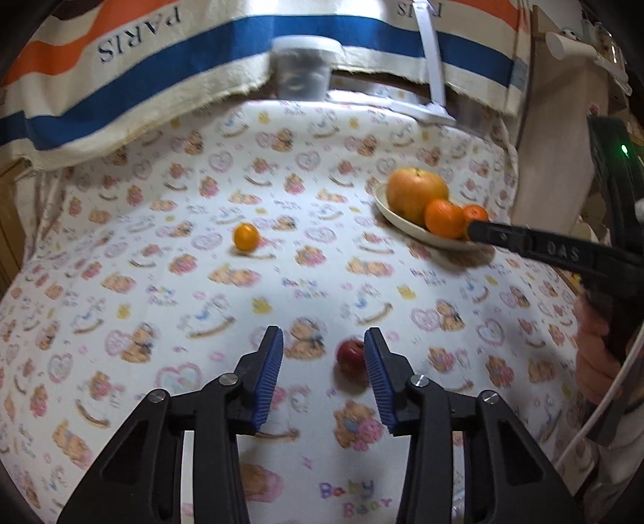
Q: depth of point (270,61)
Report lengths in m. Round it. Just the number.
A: 0.26
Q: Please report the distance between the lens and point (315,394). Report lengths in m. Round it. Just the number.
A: 0.14
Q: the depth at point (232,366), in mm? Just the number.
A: 152
